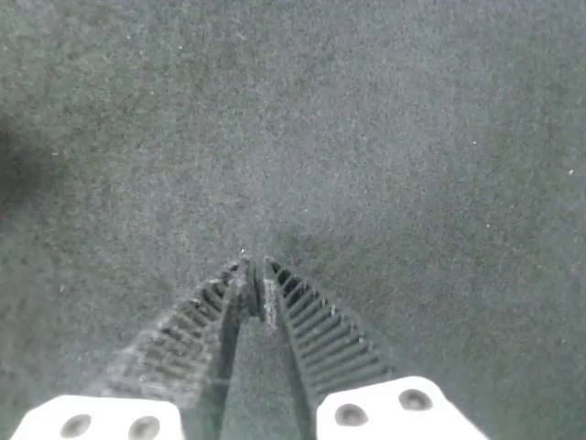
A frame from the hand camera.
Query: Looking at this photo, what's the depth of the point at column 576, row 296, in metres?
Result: 0.144 m
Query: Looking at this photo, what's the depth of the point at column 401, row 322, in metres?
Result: 0.141 m
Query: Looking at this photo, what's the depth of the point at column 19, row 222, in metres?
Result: 0.136 m
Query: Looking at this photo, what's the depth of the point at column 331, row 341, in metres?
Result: 0.094 m
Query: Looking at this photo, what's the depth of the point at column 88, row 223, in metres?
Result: 0.137 m
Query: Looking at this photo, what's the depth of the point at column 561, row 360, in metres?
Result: 0.143 m
